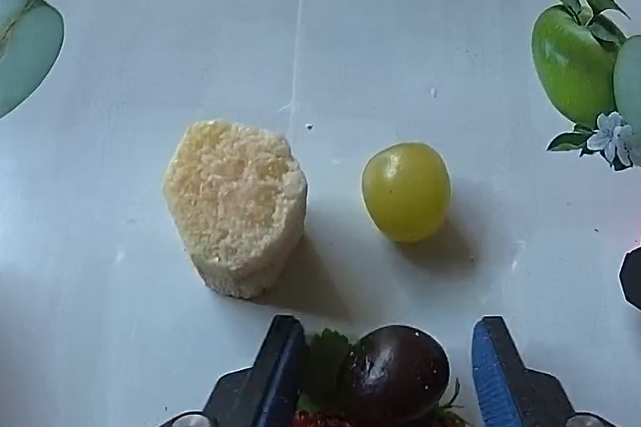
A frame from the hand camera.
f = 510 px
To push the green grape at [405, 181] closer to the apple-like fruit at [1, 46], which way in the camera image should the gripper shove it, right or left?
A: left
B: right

A

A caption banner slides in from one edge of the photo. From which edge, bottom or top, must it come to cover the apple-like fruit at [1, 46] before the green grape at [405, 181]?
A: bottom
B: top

B

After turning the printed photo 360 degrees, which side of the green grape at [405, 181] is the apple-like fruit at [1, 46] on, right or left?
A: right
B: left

B

